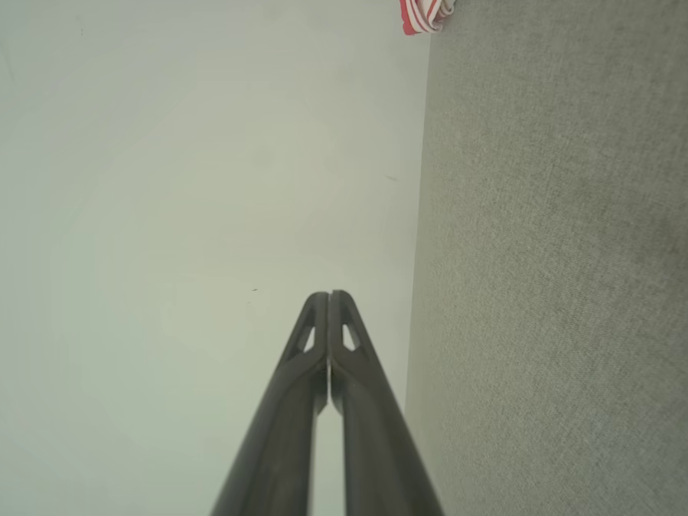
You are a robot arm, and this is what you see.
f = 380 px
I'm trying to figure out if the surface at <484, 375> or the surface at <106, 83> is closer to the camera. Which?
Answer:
the surface at <484, 375>
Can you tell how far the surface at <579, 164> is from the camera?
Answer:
about 16.8 centimetres
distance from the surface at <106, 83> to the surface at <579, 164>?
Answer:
about 51.3 centimetres
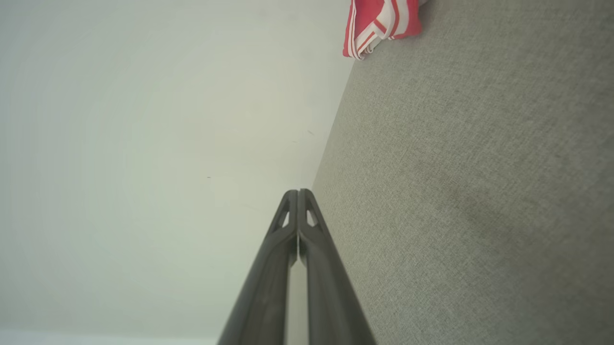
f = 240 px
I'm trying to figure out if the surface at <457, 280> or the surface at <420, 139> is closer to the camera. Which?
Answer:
the surface at <457, 280>
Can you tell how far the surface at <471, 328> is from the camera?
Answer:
about 13.3 centimetres
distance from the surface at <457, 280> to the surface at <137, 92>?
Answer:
about 60.3 centimetres
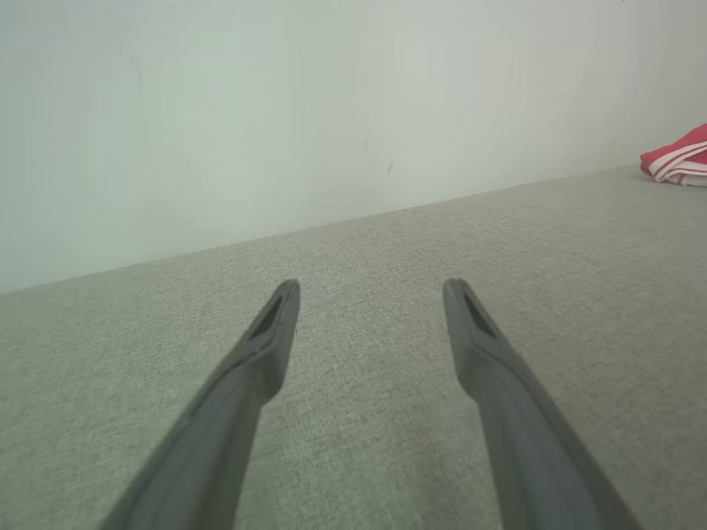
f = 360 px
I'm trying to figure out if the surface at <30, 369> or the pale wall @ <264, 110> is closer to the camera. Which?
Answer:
the surface at <30, 369>
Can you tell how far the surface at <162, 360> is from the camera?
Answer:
about 17.5 centimetres
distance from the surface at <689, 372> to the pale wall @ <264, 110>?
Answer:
about 44.9 centimetres
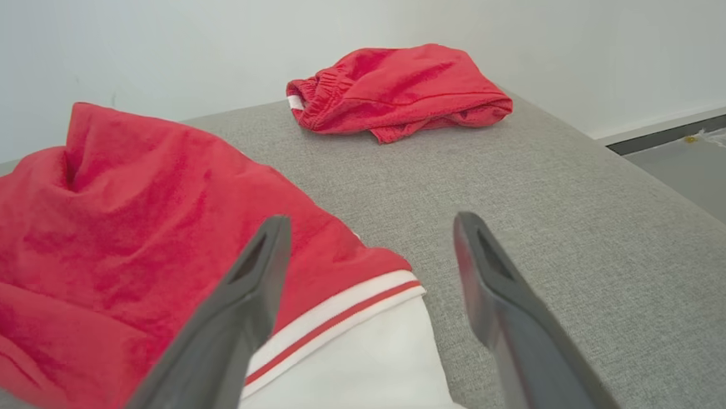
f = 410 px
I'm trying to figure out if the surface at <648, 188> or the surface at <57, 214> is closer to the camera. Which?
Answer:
the surface at <57, 214>
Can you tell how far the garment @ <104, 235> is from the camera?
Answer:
about 23.2 centimetres
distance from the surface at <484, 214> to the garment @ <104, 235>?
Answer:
about 22.9 centimetres
